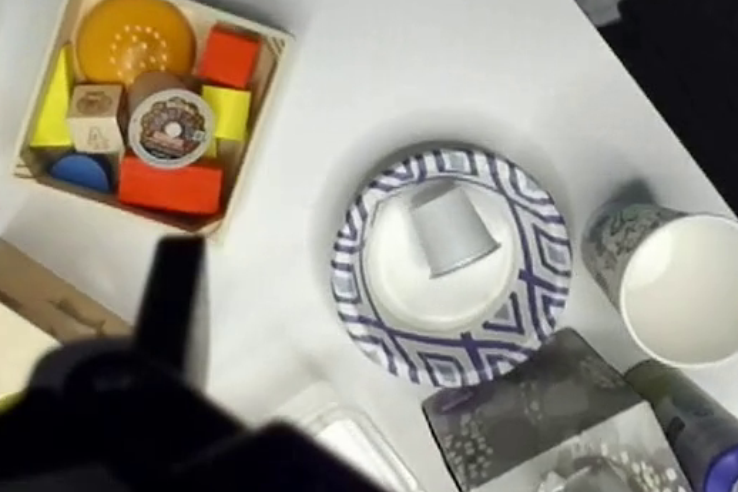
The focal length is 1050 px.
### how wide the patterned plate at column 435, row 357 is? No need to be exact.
Maybe 15 cm.

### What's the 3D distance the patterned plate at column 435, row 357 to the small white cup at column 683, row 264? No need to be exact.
Just about 16 cm.

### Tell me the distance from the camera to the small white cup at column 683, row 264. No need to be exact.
The small white cup at column 683, row 264 sits about 61 cm away.

